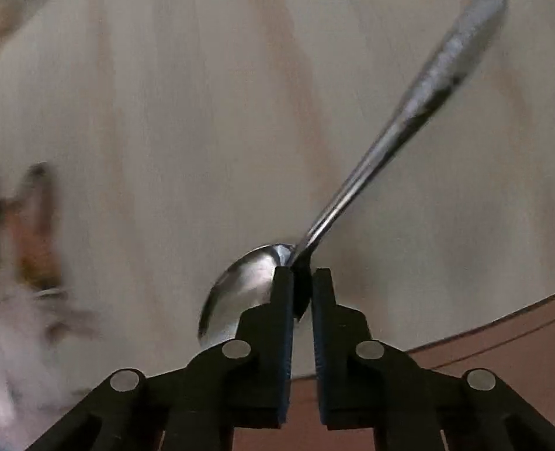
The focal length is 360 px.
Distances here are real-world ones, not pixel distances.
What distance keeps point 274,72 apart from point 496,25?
84 mm

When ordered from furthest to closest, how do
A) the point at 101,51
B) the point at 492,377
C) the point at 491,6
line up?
1. the point at 101,51
2. the point at 491,6
3. the point at 492,377

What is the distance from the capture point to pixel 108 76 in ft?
0.444

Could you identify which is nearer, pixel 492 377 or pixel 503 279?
pixel 492 377

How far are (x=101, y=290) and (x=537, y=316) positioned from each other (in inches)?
6.83

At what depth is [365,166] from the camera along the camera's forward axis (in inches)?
4.45

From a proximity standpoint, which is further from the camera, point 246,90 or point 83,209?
point 83,209

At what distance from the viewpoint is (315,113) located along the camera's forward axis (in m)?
0.115

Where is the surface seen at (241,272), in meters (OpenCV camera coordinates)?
(-0.012, 0.016, 0.124)

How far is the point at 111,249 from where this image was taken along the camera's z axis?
14.0cm

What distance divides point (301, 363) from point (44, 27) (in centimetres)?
20.9

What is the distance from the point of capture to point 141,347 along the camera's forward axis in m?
0.141

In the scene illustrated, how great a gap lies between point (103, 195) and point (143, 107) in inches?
1.60

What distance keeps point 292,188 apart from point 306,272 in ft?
0.092

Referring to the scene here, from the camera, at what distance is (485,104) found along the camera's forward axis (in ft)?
0.332

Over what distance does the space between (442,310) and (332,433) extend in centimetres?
6.4

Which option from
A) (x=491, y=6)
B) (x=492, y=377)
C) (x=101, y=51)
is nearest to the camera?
(x=492, y=377)

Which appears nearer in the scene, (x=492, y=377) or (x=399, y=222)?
(x=492, y=377)

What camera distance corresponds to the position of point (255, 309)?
9.8 cm

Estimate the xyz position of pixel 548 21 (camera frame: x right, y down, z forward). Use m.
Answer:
(0.102, -0.074, 0.090)

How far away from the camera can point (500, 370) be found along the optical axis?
107 millimetres

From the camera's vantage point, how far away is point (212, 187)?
4.98 inches

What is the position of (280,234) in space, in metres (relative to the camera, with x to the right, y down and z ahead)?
(0.001, 0.003, 0.122)
